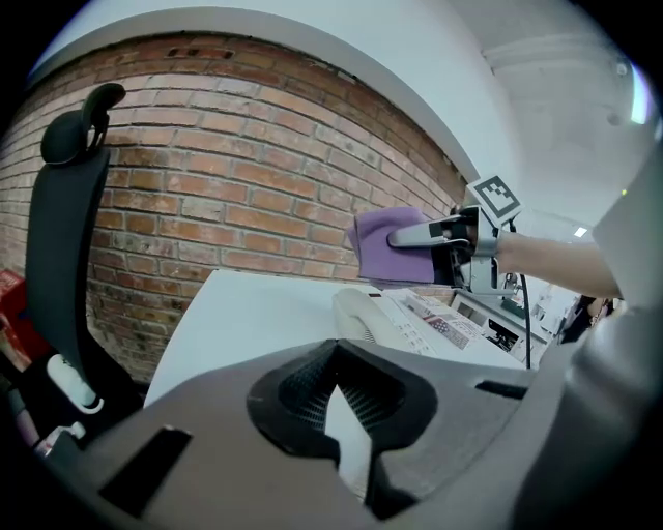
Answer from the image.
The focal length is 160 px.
Measured in 3D, the distance from the cloth at 388,249 to the spot at pixel 278,205 is 329 millimeters.
In this image, the spot at pixel 463,301 is behind the phone at 399,322 by roughly 754 millimeters.
For the cloth at 388,249 versus the spot at pixel 278,205, closer to the camera is the cloth at 388,249.
Straight-line distance, the spot at pixel 440,330 to the phone at 399,322: 218 millimeters.
The distance from the camera to the spot at pixel 288,263 comes out to 472 millimeters.
